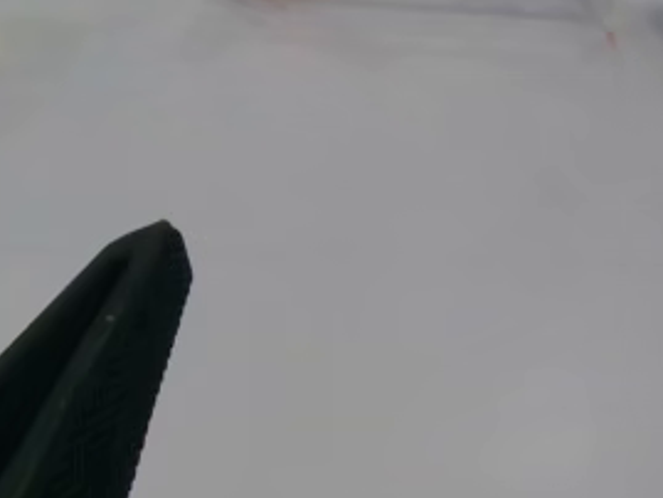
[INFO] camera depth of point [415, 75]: 46 centimeters
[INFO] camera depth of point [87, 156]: 40 centimeters
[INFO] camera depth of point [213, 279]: 34 centimeters
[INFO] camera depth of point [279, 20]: 51 centimeters
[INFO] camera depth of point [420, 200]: 37 centimeters
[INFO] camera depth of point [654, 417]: 27 centimeters
